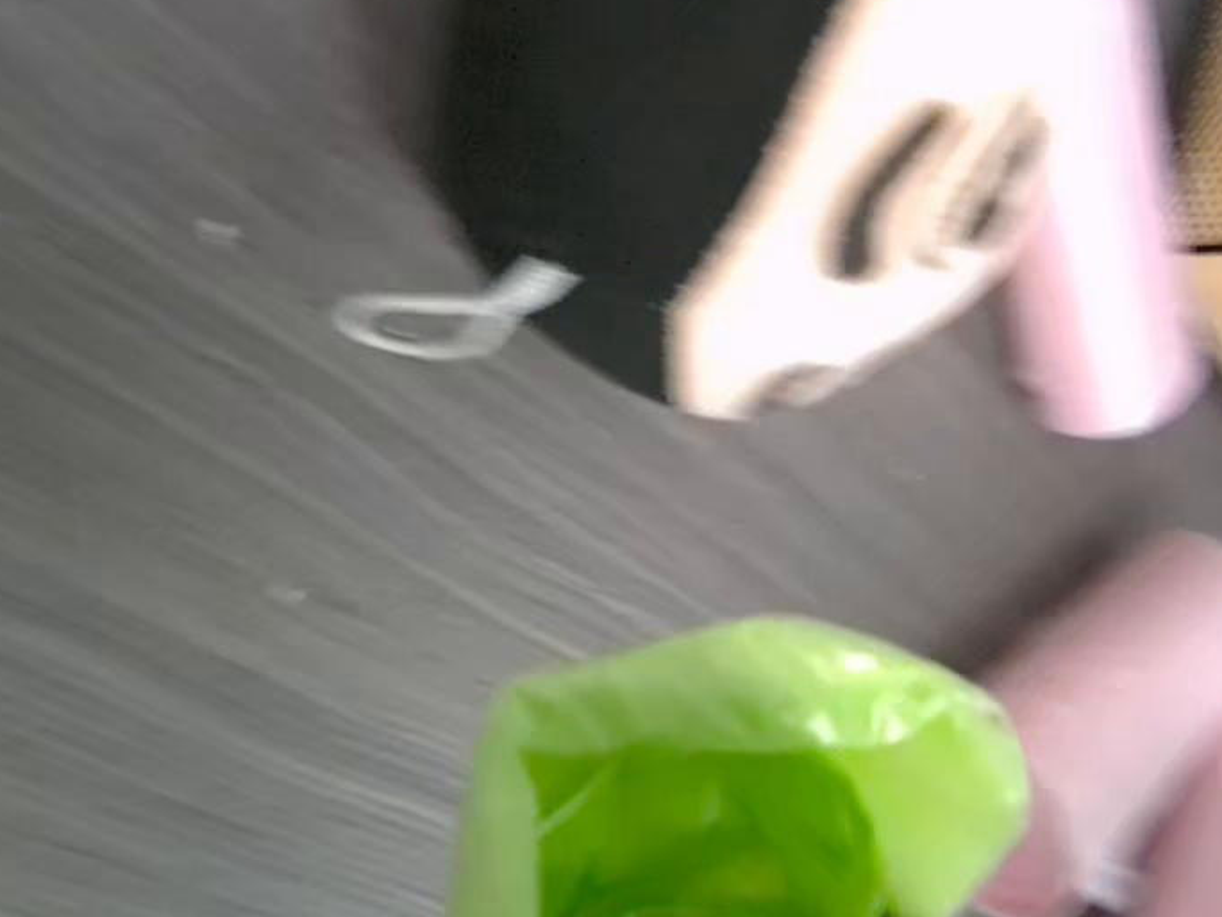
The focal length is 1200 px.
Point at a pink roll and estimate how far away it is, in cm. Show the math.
Position in the image: (1122, 681)
Endpoints: (1004, 658), (1182, 778)
Size in pixels = √((1182 - 1004)² + (778 - 658)²) = 215 px
Real size ≈ 5.8 cm
Distance from the camera = focal length × real size / size in pixels = 1200 × 5.8 / 215 = 32.4 cm
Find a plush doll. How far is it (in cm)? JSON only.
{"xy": [801, 49], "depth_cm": 14.1}
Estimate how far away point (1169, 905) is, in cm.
38.2
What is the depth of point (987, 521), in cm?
34.8
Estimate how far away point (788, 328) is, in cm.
17.1
